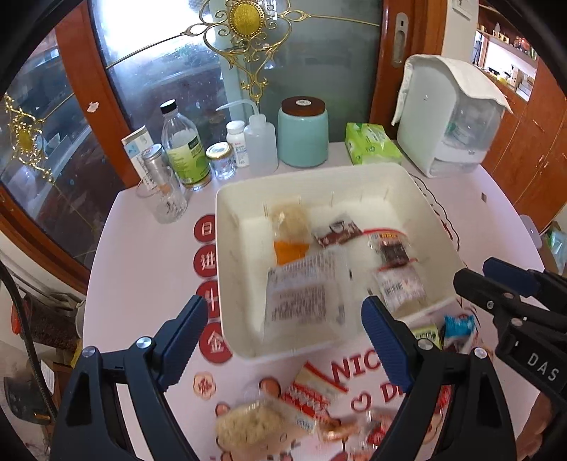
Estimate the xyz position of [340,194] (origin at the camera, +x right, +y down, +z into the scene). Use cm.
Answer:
(10.1, -8.0, 36.4)

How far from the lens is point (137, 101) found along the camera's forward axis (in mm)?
318

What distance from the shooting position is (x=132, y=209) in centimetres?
42.6

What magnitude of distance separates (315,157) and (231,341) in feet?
1.233

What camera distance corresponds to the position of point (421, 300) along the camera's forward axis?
24.5 centimetres

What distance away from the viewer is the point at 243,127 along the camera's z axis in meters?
0.392

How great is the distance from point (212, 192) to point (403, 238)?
377 mm

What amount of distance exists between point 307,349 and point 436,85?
0.494 meters

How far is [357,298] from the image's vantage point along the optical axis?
0.293 meters

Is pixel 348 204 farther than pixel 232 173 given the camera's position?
No

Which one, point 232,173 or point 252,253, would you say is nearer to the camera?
point 252,253

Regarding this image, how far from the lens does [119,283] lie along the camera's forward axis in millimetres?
326

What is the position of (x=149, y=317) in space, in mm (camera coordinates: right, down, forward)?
(-215, 125, 292)

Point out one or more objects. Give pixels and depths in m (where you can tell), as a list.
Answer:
- green tissue pack [372, 142]: 0.388 m
- white bin [227, 270]: 0.266 m
- teal canister [303, 133]: 0.378 m
- clear printed bag [305, 298]
- white organiser box [450, 117]: 0.272 m

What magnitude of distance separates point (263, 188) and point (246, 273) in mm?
131

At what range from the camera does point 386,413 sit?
199mm

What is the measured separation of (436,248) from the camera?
0.269 m

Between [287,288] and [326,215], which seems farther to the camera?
[326,215]
